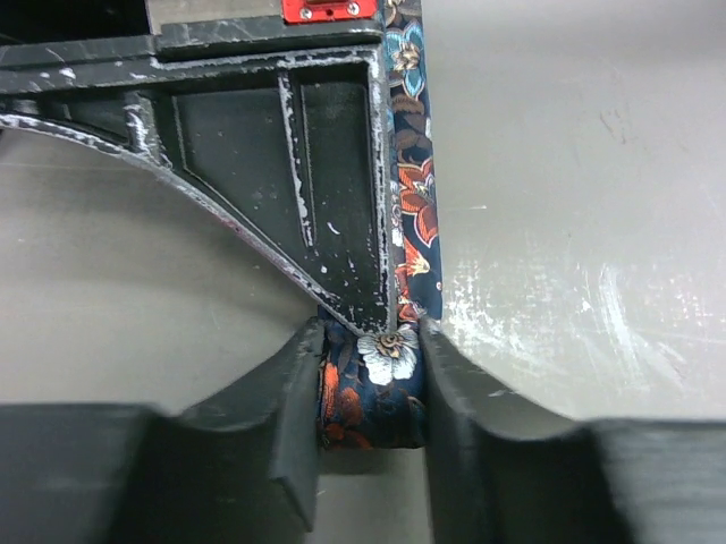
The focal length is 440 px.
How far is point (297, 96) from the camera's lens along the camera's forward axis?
0.327 feet

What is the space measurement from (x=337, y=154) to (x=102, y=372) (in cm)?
10.7

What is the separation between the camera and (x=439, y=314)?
0.143 m

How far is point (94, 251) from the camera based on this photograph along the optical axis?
0.156 m

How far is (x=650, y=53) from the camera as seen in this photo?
20.6cm

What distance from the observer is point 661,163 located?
0.185 meters

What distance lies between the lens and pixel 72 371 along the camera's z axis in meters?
0.142

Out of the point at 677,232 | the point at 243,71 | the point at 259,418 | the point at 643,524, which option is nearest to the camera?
the point at 643,524

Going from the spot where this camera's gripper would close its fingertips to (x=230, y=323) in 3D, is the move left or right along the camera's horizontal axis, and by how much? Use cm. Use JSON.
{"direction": "left", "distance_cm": 4.8}

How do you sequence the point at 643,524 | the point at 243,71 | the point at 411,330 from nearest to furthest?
the point at 643,524 → the point at 243,71 → the point at 411,330

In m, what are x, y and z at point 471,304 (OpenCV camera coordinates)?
(0.037, 0.011, 0.159)

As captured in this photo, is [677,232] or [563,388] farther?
[677,232]

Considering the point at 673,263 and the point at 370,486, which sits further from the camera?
the point at 673,263

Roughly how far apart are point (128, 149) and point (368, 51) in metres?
0.057

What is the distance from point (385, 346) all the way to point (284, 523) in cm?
5.2

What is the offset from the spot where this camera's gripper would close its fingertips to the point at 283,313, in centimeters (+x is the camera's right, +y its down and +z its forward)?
(-3.1, -0.5, 0.4)

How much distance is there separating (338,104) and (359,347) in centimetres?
6.3

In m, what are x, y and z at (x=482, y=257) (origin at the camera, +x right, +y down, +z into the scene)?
(0.042, -0.006, 0.165)

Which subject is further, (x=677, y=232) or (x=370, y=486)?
(x=677, y=232)

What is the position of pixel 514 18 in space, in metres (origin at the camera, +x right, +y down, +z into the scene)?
(0.069, -0.121, 0.208)

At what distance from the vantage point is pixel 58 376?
0.463ft

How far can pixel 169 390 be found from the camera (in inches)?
5.59

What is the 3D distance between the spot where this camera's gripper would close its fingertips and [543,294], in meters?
0.065

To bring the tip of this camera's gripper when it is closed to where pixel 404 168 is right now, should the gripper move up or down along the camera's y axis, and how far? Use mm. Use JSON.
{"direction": "up", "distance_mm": 53}

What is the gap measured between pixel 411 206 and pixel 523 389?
0.072 metres

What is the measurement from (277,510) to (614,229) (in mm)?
159

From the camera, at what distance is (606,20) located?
212 mm
